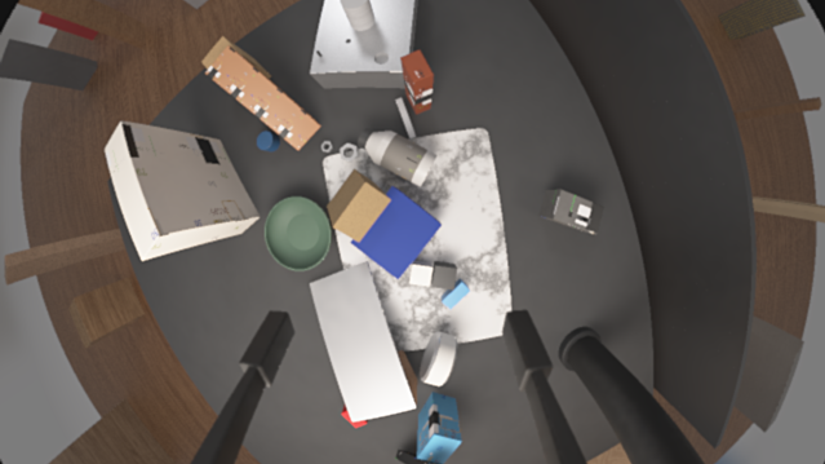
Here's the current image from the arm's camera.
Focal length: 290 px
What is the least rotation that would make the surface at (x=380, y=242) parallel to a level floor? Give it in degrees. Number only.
0
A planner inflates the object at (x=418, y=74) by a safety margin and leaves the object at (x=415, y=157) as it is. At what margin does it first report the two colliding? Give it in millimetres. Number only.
46
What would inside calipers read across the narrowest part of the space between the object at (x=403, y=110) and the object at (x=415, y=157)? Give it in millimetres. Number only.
8
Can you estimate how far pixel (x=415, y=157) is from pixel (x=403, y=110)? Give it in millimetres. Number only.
89
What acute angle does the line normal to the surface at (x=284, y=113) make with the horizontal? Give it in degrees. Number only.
56
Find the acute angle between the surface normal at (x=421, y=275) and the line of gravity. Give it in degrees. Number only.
0
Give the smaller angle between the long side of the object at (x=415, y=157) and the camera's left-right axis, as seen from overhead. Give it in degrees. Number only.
28
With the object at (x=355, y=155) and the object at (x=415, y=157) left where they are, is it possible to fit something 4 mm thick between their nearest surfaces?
Yes
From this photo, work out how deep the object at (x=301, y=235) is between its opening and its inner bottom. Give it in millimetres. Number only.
27
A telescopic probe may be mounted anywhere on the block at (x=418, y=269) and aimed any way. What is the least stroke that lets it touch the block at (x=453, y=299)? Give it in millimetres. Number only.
32
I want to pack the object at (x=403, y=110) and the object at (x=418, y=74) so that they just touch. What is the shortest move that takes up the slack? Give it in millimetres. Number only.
10
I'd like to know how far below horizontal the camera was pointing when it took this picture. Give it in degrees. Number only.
83
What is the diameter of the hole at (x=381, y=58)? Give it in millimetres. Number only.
21
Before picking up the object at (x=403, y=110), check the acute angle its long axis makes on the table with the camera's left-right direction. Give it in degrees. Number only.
71
